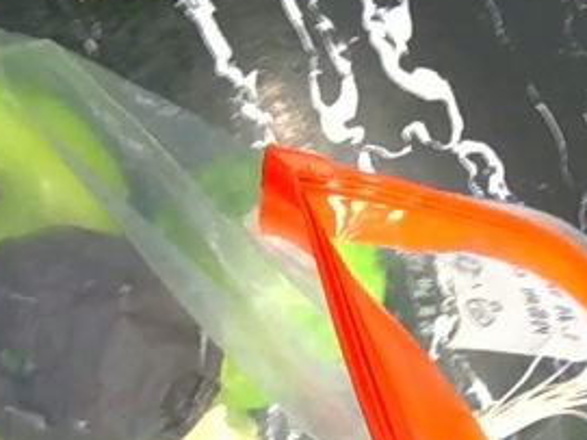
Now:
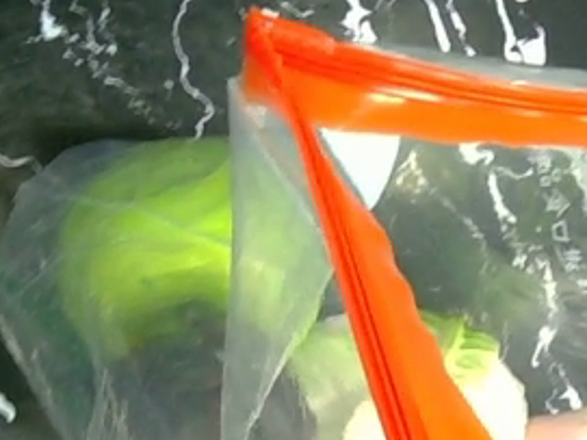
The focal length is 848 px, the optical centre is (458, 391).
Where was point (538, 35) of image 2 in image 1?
[400, 3]
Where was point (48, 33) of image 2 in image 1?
out of view
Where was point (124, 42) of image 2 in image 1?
out of view
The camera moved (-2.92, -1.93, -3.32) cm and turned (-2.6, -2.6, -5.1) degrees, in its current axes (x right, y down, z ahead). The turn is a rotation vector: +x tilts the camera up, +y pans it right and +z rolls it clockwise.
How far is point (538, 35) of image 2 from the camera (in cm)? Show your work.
In image 1: (400, 3)
Lens distortion: small
Without the rotation = (400, 3) rotated by (2.6, 2.6, 5.1) degrees = (475, -46)
Shift in y = -46 - 35 = -81 px
Pixels from centre = -46 - 391 = -437 px
Depth = (focal length * move down - pixels from centre * move ahead) / shift = (848 * (-1.93) - (-437) * (-3.32)) / (-81) = (-1636.64 - 1450.84) / (-81) = -3087.48 / (-81) = 38.1 cm
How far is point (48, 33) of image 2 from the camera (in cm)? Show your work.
In image 1: out of view, so can't triangulate
Depth ~ 27.5 cm
